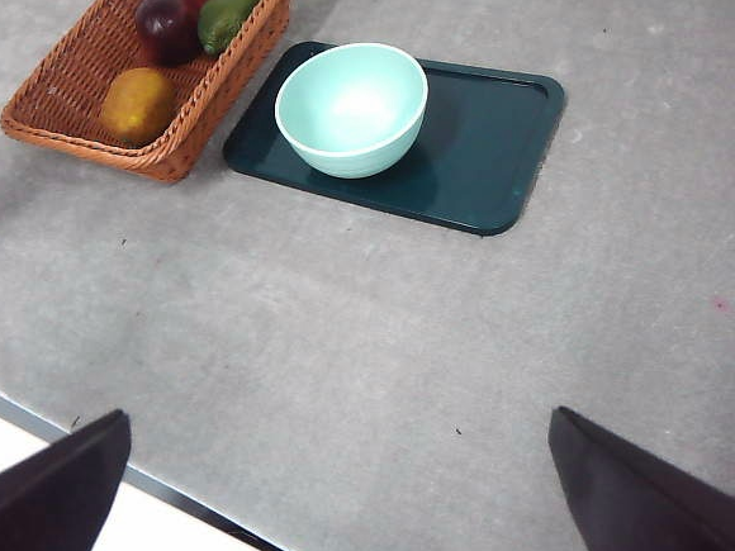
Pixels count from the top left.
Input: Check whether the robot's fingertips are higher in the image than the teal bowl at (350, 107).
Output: no
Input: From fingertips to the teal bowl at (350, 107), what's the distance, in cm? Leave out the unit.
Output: 41.3
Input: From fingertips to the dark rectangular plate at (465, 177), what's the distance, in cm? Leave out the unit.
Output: 36.3
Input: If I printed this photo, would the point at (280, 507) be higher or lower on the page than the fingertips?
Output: lower
